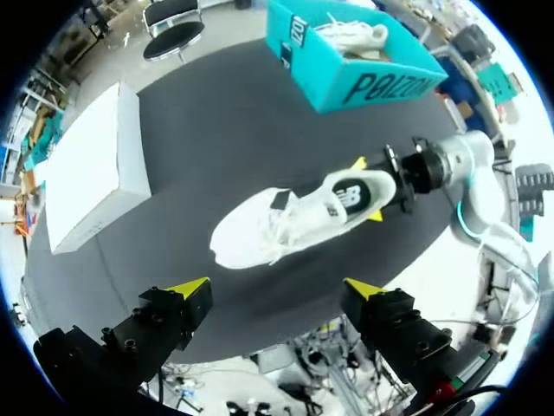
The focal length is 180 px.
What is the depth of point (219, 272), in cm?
30.9
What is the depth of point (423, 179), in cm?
22.1
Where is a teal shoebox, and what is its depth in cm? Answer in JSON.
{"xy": [335, 82], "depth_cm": 23.0}
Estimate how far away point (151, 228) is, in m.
0.30
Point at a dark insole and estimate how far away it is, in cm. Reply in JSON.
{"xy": [352, 192], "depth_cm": 29.2}
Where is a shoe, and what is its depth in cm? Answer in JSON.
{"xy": [280, 221], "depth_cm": 23.8}
